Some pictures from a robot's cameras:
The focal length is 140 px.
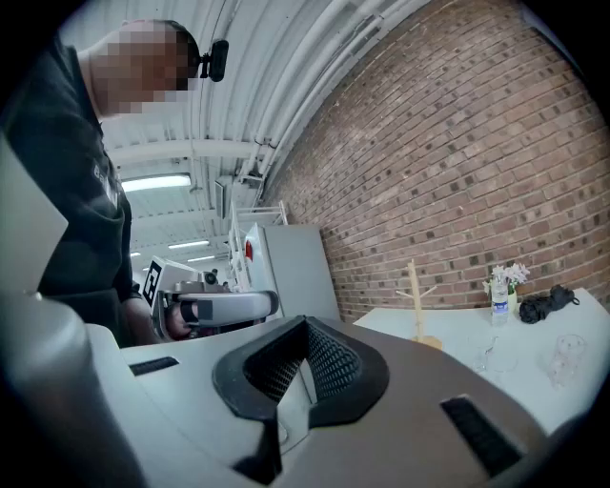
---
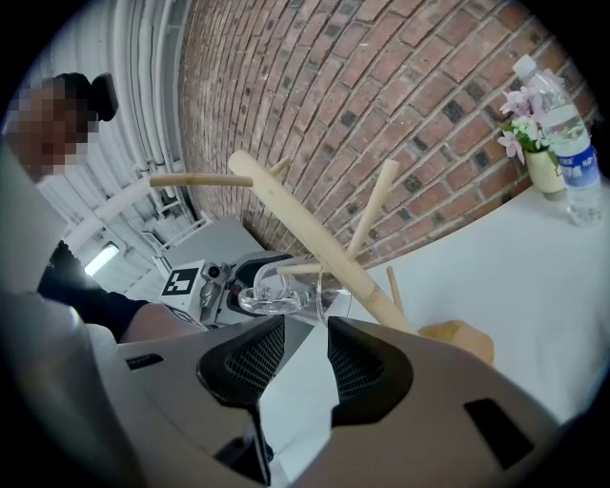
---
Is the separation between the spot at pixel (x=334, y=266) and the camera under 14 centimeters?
yes

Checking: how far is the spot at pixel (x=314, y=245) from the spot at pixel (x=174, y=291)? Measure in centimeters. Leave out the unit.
20.6

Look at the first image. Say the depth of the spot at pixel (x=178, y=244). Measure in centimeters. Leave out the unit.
324.7

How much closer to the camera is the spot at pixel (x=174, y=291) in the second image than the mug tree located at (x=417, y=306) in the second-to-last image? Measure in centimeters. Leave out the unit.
24.2

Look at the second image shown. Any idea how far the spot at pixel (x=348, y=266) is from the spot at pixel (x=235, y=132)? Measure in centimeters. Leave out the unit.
79.0

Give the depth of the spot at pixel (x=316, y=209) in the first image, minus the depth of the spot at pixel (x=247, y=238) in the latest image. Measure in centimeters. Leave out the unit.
48.3

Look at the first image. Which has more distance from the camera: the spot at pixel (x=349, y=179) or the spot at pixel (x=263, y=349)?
spot at pixel (x=349, y=179)

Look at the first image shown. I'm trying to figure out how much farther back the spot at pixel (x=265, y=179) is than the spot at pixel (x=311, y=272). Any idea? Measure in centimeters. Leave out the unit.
133.0

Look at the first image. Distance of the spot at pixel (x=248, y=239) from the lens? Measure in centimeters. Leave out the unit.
113.5

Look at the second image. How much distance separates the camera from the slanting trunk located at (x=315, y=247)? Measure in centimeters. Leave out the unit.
10.2

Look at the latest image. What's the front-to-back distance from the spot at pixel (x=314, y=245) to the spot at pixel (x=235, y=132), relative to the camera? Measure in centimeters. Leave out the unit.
44.5

